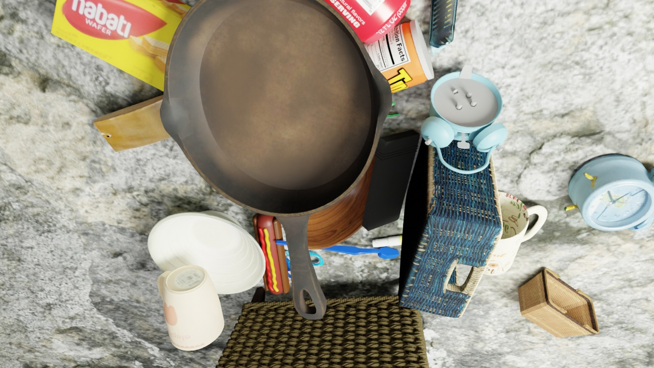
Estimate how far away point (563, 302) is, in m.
0.683
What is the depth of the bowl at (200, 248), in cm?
71.1
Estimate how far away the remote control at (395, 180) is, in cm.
59.2
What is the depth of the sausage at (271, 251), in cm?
71.2
